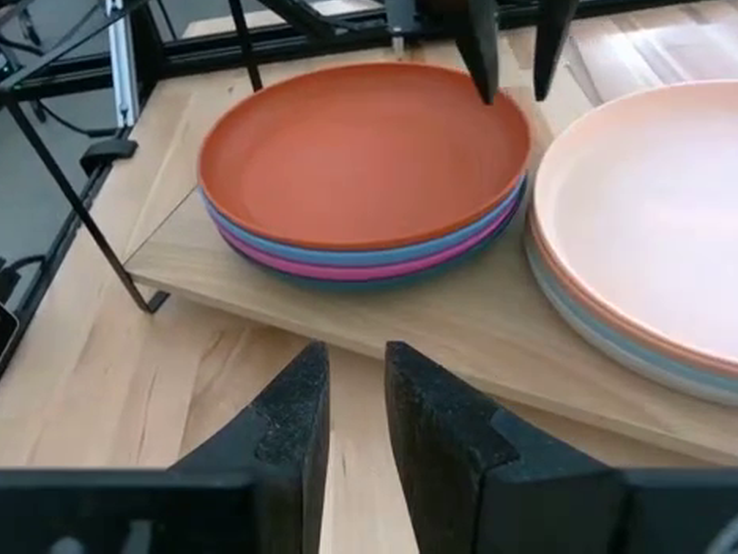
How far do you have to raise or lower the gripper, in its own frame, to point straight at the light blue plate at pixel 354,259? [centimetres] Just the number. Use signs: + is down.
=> +2.7
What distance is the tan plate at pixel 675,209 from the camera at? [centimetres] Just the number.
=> 28.1
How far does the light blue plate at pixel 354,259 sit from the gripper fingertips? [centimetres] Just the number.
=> 14.4
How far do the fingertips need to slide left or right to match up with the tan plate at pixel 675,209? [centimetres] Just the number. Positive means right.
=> +18.9
